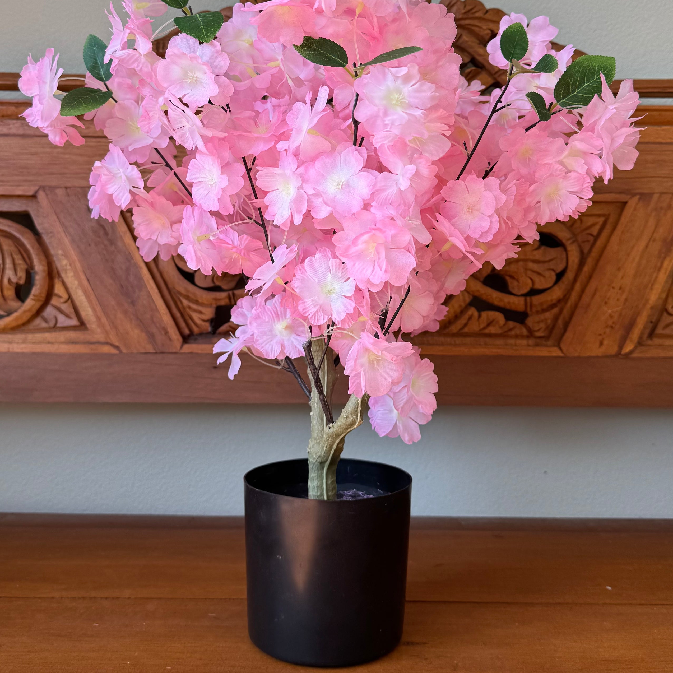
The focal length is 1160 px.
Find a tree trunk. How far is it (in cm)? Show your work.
Pixel: (324, 428)
Edge pixels: (323, 341), (326, 498)
Size in the image = √((326 − 323)² + (498 − 341)²) = 157 px
Actual size ≈ 12.2 cm
Distance from the camera = focal length × actual size / size in the image = 1160 × 12.2 / 157 = 90.1 cm
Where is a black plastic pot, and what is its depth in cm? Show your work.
Pixel: (326, 562)
Edge pixels: (324, 665), (341, 459)
Size in the image = √((341 − 324)² + (665 − 459)²) = 207 px
Actual size ≈ 15.7 cm
Distance from the camera = focal length × actual size / size in the image = 1160 × 15.7 / 207 = 88.0 cm
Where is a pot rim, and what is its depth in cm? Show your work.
Pixel: (331, 501)
Edge pixels: (243, 478), (410, 484)
Size in the image = √((410 − 243)² + (484 − 478)²) = 167 px
Actual size ≈ 12.7 cm
Distance from the camera = focal length × actual size / size in the image = 1160 × 12.7 / 167 = 88.2 cm
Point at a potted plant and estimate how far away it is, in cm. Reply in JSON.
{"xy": [333, 197], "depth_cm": 77.4}
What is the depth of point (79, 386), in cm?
117.6
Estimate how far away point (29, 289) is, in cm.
120.9
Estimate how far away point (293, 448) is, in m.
1.245
